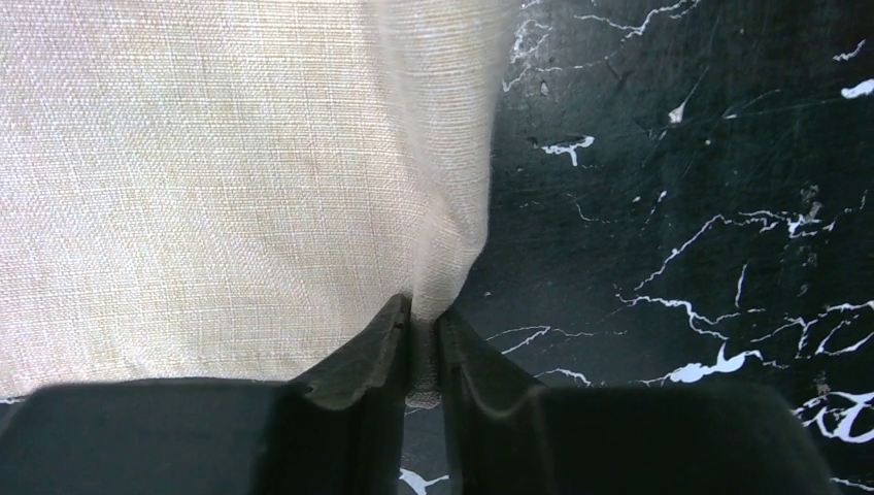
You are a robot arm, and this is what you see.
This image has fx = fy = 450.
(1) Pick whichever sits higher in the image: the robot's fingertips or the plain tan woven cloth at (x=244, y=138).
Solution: In the image, the plain tan woven cloth at (x=244, y=138) appears higher than the robot's fingertips.
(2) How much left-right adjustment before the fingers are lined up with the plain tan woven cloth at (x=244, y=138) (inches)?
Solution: Maybe 2.0 inches to the left.
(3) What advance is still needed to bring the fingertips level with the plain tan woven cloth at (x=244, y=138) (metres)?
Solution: It's 0.027 metres.
